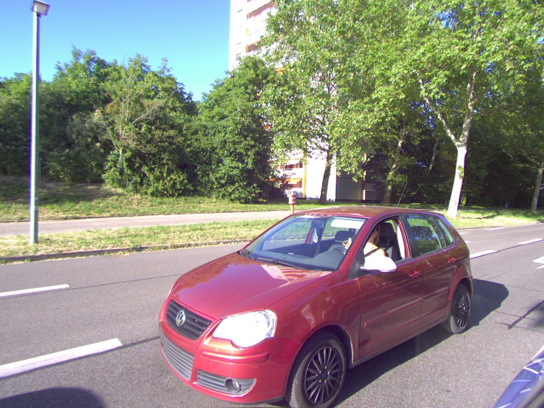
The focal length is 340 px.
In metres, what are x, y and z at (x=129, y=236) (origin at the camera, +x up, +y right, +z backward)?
(-0.97, -4.50, -10.55)

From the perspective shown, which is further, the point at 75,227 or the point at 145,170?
the point at 145,170

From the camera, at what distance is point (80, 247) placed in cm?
882

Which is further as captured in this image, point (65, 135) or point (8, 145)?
point (65, 135)

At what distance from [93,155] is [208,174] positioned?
674 cm

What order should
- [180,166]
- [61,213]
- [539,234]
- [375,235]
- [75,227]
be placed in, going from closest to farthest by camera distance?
[375,235]
[75,227]
[61,213]
[539,234]
[180,166]

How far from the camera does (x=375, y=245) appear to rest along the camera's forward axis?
4805 millimetres

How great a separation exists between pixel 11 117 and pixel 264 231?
2166 cm

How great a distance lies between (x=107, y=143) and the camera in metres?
20.3

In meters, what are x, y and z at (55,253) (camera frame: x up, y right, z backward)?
(-1.18, -5.42, -8.33)

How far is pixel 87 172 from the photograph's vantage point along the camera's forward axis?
19090 mm

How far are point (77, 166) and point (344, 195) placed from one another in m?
34.8

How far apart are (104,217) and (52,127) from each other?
7.58 metres

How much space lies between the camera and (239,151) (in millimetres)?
22622

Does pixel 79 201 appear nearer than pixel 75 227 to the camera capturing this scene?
No

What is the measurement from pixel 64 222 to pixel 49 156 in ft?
22.3

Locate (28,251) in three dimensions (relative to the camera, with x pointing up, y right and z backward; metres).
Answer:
(-1.12, -5.99, -8.14)

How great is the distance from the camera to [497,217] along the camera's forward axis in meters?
25.8

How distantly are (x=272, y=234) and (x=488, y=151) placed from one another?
182ft

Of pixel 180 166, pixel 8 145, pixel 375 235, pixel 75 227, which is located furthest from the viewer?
pixel 180 166

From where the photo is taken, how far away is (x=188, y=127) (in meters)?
22.6

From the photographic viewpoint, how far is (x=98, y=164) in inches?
761

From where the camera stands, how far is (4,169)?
17.6 meters
